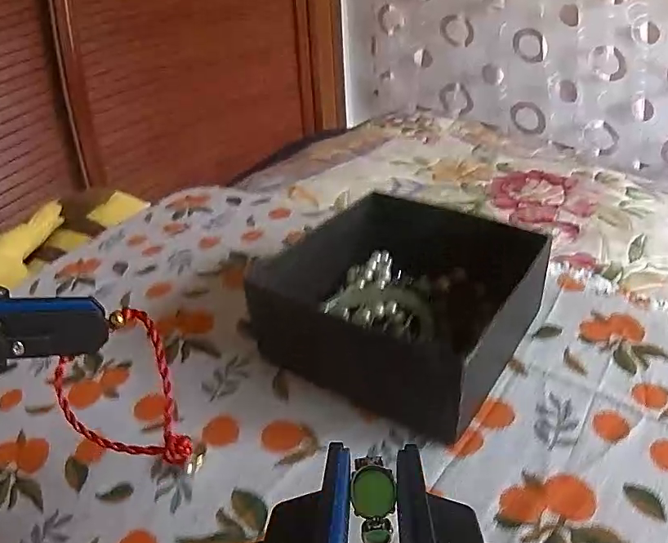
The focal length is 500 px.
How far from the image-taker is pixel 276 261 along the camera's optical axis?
27.9cm

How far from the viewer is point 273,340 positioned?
272 mm

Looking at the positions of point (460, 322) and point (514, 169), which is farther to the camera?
point (514, 169)

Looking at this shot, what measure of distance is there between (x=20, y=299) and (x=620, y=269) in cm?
90.1

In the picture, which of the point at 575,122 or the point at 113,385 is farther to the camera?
the point at 575,122

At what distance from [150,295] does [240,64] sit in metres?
0.980

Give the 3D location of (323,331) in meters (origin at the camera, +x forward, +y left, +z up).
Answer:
(0.239, 0.005, -0.028)

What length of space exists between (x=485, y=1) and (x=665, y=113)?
856 millimetres

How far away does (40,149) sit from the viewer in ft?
2.770

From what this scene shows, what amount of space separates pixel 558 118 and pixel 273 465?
2058 millimetres

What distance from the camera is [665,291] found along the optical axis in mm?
752

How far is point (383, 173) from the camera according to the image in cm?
118.1

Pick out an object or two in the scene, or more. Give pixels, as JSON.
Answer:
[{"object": "green necklace", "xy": [372, 493]}]

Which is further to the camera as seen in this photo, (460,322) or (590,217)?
(590,217)

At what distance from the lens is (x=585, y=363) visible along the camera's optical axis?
0.261 metres

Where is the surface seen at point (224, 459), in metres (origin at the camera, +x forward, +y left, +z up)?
(0.232, 0.056, -0.091)

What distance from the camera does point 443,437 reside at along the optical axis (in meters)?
0.224

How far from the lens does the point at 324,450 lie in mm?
232
